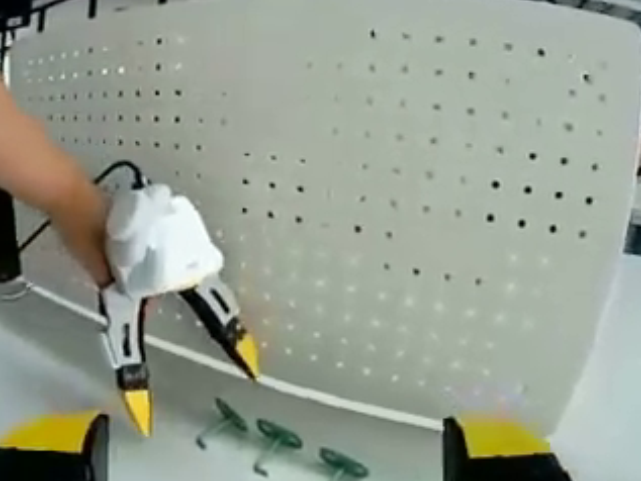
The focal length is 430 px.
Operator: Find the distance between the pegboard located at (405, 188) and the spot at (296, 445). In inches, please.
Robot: 9.0in
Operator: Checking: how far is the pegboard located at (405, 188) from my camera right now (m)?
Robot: 0.326m
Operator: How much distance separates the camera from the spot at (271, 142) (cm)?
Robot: 35.1cm
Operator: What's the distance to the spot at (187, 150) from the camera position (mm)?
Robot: 380mm
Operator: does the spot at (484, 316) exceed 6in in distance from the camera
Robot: yep
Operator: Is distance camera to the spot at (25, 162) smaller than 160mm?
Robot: nope
